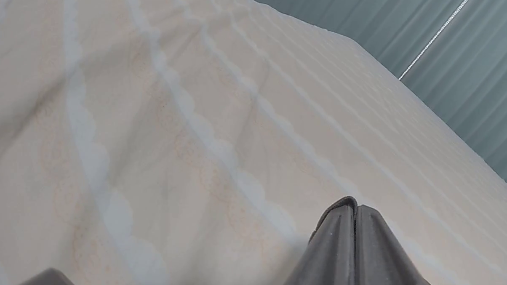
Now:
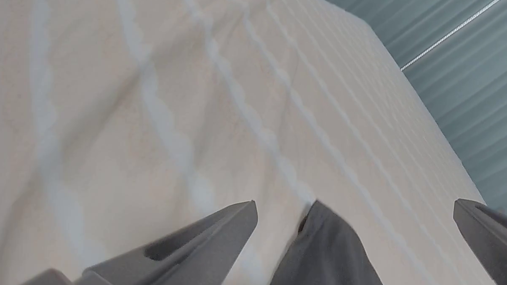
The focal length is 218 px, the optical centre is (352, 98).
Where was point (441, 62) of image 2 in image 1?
[437, 63]
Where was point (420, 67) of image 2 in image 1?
[418, 72]
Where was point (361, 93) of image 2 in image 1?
[354, 100]
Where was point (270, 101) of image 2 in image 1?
[228, 109]
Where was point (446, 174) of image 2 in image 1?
[471, 173]
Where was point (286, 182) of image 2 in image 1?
[247, 204]
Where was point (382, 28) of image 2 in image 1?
[372, 44]
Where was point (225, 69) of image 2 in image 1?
[171, 77]
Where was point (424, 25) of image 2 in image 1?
[412, 31]
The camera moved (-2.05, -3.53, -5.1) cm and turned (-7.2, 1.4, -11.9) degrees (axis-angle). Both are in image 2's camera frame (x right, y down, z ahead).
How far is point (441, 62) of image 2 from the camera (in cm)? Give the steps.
Match in image 1: (437, 63)
Lens distortion: small
Without the rotation = (437, 63) rotated by (7.2, -1.4, 11.9) degrees = (441, 53)
Parallax in y = 53 - 62 = -9 px, too small to triangulate
Depth by eye ≈ 132.8 cm
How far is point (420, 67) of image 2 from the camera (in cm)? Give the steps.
Match in image 1: (418, 72)
Lens distortion: small
Without the rotation = (418, 72) rotated by (7.2, -1.4, 11.9) degrees = (420, 58)
Parallax in y = 58 - 67 = -9 px, too small to triangulate
Depth by eye ≈ 137.7 cm
